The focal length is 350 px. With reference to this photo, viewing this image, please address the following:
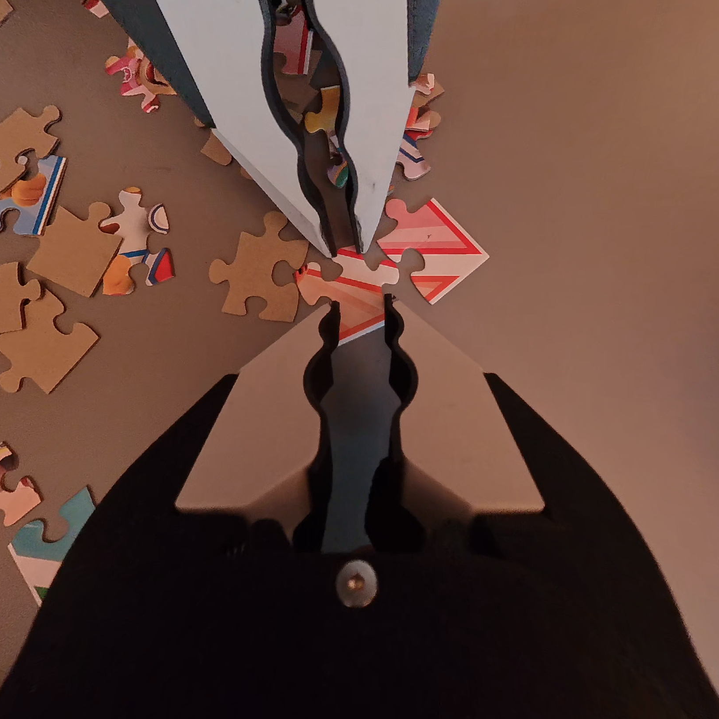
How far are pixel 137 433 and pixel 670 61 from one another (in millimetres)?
295

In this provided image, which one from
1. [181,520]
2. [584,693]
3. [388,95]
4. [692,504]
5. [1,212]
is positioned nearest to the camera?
[584,693]

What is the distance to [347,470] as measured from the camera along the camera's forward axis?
14.8 centimetres

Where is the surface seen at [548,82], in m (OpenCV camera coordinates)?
(0.090, -0.132, 0.160)

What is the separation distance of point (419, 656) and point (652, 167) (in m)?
0.20

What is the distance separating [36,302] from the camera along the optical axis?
0.16m

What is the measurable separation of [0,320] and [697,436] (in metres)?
0.30

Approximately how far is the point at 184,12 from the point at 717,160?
213mm

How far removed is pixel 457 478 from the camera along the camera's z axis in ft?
0.23

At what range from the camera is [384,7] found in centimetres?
8.8

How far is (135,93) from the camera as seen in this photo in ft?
0.57

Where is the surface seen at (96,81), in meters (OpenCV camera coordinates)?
(-0.137, -0.145, 0.176)

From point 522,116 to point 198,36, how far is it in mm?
142

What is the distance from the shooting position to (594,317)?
0.15m

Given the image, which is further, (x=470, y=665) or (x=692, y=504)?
(x=692, y=504)

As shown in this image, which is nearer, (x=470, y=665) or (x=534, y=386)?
(x=470, y=665)

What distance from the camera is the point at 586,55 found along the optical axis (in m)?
0.16

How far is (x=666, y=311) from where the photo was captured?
146 millimetres

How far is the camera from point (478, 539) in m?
0.07

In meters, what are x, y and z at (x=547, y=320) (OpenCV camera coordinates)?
(0.080, -0.017, 0.149)

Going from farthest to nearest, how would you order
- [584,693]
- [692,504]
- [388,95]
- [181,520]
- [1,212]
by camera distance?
[1,212] > [692,504] > [388,95] > [181,520] > [584,693]

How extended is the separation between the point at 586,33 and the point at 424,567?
0.782 ft

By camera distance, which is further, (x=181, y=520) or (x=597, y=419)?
(x=597, y=419)
